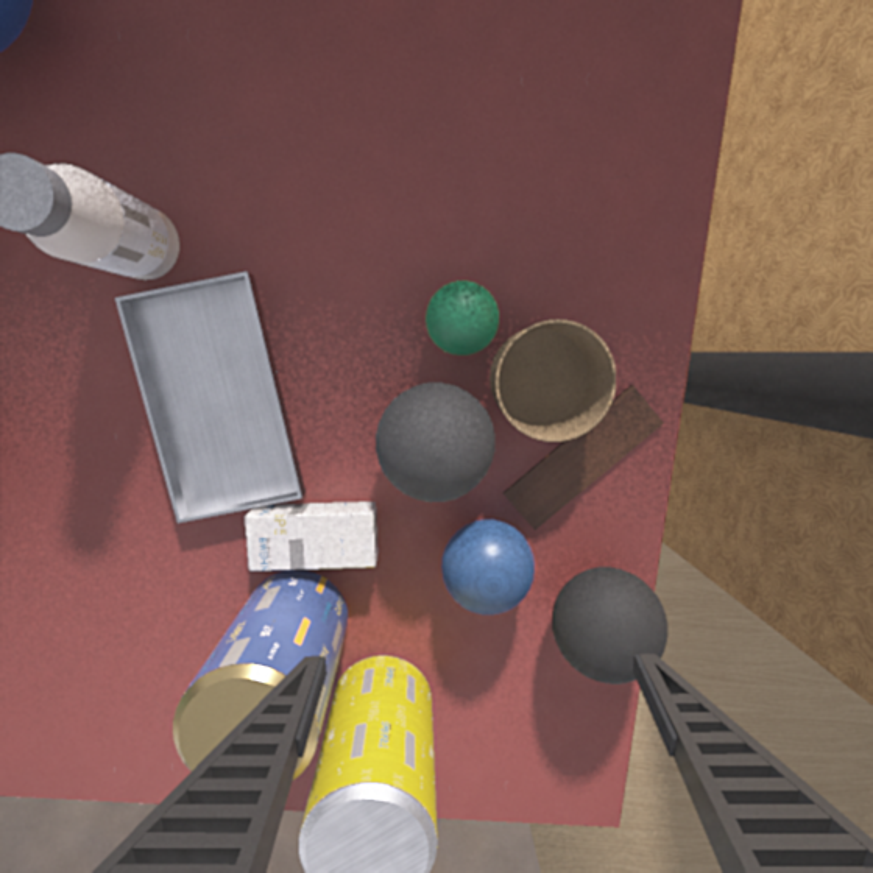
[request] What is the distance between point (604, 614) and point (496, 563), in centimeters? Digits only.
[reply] 7
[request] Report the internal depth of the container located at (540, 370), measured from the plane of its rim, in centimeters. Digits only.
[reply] 4
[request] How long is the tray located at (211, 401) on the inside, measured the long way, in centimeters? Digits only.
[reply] 13
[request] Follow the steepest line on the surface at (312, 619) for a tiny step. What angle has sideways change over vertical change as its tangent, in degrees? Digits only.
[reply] 0
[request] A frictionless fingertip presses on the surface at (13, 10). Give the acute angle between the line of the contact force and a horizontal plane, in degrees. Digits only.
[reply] 12
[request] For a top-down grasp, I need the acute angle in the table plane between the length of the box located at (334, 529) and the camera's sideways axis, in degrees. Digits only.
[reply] 1
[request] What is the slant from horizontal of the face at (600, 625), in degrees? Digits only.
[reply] 35
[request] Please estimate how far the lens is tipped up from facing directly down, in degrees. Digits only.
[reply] 9
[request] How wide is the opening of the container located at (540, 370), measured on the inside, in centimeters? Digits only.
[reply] 6
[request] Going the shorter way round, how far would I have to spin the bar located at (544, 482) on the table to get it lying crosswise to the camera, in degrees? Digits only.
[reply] 41
